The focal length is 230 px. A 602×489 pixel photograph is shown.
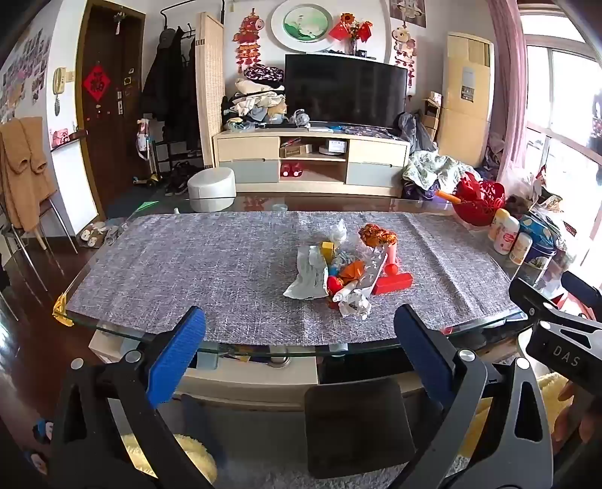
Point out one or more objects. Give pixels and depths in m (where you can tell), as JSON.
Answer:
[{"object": "crumpled white paper", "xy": [354, 304], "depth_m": 0.336}, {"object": "orange foil wrapper", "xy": [377, 234], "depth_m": 0.418}, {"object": "TV stand", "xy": [312, 162]}]

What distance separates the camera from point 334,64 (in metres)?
1.536

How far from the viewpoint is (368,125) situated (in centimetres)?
182.9

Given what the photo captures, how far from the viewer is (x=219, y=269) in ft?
1.399

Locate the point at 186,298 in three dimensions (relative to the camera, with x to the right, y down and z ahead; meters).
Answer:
(-0.200, 0.097, 0.358)

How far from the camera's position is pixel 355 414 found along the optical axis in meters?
0.333

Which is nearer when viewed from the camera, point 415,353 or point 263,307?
point 415,353

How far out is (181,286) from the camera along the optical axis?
1.253 feet

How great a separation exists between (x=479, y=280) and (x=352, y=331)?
0.335 meters

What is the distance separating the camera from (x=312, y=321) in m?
0.334

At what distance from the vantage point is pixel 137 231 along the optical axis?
530mm

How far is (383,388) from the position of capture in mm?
373

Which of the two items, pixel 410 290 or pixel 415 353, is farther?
pixel 410 290

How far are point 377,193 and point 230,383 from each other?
1.701 meters

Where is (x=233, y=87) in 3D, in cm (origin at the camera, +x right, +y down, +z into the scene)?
(-62.8, -140.0, 169.7)

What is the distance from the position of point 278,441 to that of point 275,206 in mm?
663

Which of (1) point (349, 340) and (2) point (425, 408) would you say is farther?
(2) point (425, 408)

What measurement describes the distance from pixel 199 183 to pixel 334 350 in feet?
4.318
